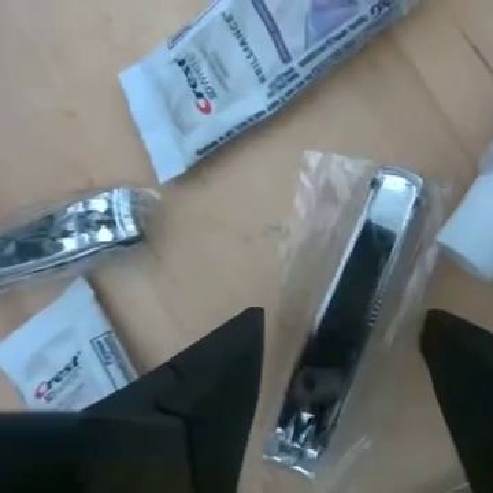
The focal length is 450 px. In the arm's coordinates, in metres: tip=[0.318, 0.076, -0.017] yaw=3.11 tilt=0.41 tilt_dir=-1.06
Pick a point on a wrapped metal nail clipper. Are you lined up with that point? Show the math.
Wrapped metal nail clipper: pixel (351, 296)
Where the gripper would land: (357, 324)
Gap right in the image ≈ 0.000 m
Gap up in the image ≈ 0.008 m
Image right, in the arm's axes = (cos(yaw), sin(yaw)) = (cos(3.11), sin(3.11)) = (-1.000, 0.032)
Image up, in the arm's axes = (-sin(yaw), cos(yaw)) = (-0.032, -1.000)
Move = gap right · image right + gap up · image up = 0.000 · (-1.000, 0.032) + 0.008 · (-0.032, -1.000) = (0.000, -0.008) m
New position = tip + move = (0.318, 0.076) + (0.000, -0.008) = (0.318, 0.068) m
Distance to move = √(0.000² + (-0.008)²) = 0.008 m
Lined up (within 0.02 m)? 0.008 < 0.02, so yes
